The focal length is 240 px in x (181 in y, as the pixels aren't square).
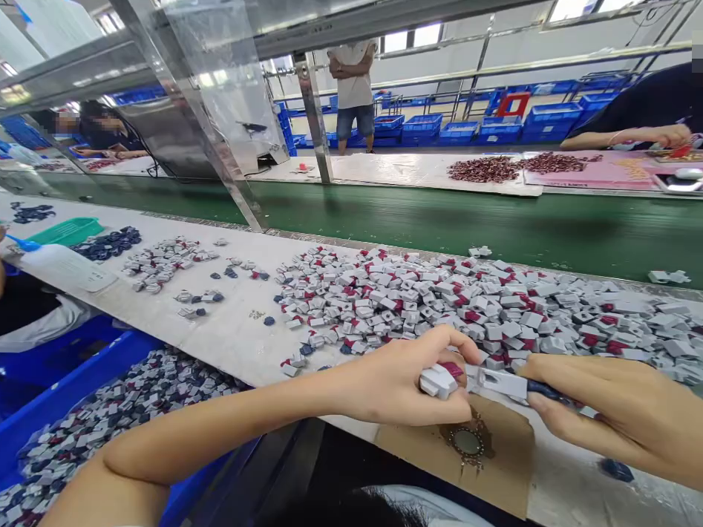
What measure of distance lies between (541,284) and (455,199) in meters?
0.487

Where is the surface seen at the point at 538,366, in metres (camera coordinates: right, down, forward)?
(0.117, 0.087, 0.158)

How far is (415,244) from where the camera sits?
58.2 centimetres

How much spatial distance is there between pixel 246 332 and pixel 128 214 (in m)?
1.000

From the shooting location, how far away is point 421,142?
322.2 centimetres

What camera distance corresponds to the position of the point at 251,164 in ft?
3.668

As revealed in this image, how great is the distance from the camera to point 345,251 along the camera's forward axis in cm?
55.0

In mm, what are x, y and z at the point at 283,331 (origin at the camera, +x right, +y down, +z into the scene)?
(-121, 162, 407)

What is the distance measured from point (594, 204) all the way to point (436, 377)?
0.819m

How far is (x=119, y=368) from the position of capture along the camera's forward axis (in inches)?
22.07

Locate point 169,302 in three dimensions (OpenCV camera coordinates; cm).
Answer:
(-41.3, 11.6, 49.3)

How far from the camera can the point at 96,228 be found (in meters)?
0.789

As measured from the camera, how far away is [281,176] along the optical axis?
42.22 inches

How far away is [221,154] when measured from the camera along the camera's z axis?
0.473m

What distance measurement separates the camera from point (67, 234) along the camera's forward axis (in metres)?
0.706

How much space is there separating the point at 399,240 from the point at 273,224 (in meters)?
0.398

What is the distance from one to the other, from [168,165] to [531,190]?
162.2cm
